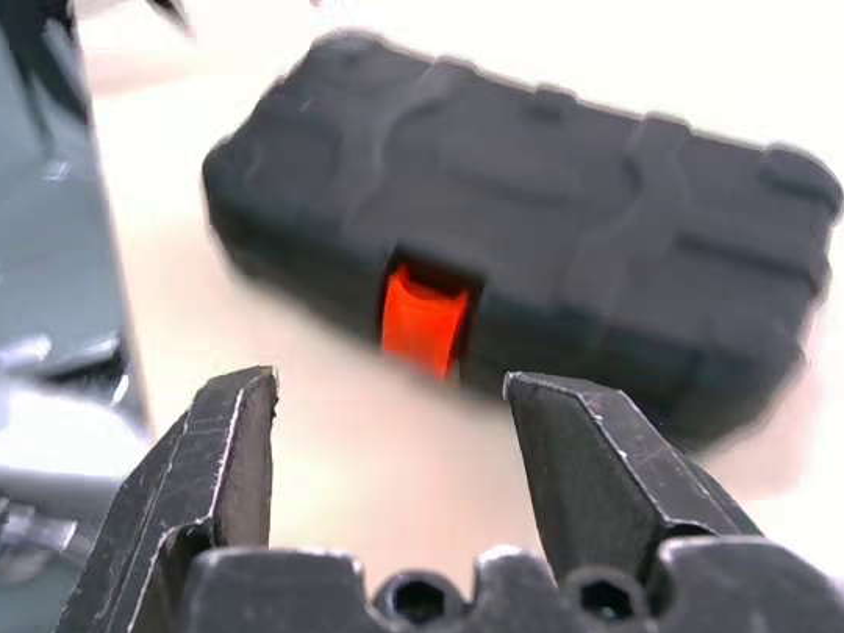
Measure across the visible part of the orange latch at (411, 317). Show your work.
True size ≈ 2.8 cm
Edge pixels: (385, 307), (458, 335)
Size in the image = sqrt((458 - 385)^2 + (335 - 307)^2) = 78 px
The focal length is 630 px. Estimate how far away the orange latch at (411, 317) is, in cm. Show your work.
Depth = focal length * true size / size in the image = 630 * 2.8 / 78 = 22.6 cm
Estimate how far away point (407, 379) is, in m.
0.255
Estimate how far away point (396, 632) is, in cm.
5.3
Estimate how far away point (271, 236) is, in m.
0.249
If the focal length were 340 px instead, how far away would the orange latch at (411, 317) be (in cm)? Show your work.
Depth = focal length * true size / size in the image = 340 * 2.8 / 78 = 12.2 cm
